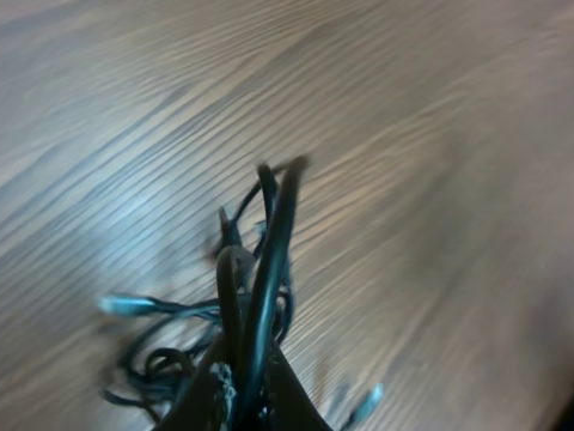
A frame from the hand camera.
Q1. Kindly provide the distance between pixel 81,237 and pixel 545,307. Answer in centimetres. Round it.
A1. approx. 50 cm

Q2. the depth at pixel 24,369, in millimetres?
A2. approx. 231 mm

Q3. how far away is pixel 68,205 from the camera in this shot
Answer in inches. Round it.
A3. approx. 10 in

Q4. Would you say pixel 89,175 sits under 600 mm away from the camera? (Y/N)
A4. Y

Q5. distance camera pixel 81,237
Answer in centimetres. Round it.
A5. approx. 26 cm

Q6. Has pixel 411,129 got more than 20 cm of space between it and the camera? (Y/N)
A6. Y

